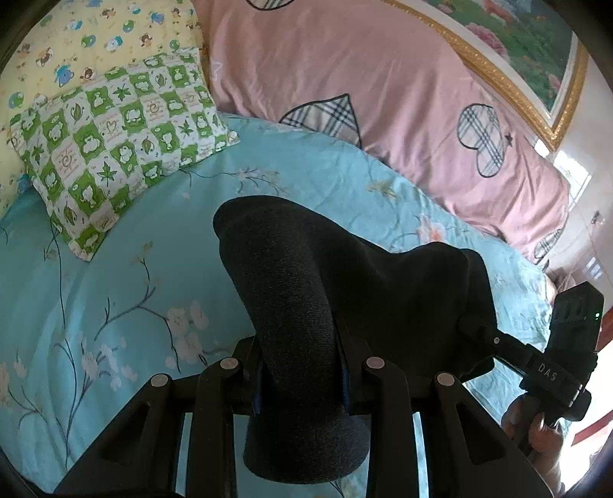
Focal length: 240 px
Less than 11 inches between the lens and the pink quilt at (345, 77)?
No
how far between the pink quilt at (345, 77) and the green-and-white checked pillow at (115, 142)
Around 15.6 inches.
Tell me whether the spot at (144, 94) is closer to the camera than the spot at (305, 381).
No
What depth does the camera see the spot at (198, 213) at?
The spot at (198, 213) sits about 10.9 inches away.
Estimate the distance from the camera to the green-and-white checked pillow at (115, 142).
7.8 inches or so.
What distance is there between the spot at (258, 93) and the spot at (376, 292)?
About 17.5 inches, straight-line.
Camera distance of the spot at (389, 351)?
Roughly 5.3 inches from the viewpoint.
